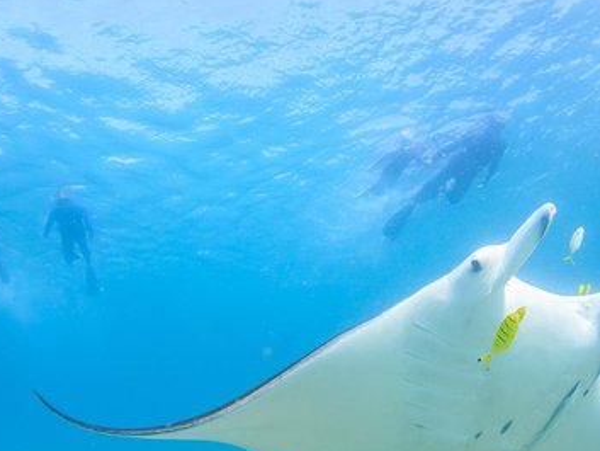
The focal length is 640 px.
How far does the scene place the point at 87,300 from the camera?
42.2 meters

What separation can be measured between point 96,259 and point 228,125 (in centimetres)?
1524

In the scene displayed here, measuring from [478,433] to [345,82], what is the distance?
17436 mm

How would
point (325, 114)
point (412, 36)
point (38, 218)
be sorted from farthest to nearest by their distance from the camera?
point (38, 218)
point (325, 114)
point (412, 36)

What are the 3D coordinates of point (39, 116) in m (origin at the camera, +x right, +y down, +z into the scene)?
(-7.76, -3.27, 20.69)

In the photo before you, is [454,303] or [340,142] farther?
[340,142]

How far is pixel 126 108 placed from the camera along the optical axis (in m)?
20.4

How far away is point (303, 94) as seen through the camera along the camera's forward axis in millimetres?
20392

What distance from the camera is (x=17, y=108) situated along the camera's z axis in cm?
2029

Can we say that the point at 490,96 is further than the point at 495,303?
Yes

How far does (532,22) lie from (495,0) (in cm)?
193

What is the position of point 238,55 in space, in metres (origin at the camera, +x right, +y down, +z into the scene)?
(-1.63, -4.73, 18.41)

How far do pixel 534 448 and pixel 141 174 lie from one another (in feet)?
74.1

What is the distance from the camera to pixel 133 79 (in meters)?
19.1

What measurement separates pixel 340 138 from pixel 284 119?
2.41m

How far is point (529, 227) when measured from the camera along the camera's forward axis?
8.91 feet

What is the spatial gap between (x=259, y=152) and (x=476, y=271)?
21171 millimetres

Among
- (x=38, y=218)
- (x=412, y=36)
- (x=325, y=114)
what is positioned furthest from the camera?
(x=38, y=218)

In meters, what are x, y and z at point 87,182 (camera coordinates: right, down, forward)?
(-7.69, -1.54, 24.81)

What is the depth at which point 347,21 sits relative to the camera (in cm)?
1746

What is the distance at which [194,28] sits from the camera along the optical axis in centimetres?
1731

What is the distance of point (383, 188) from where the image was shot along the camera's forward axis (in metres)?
26.0

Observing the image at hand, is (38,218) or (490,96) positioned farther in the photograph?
(38,218)
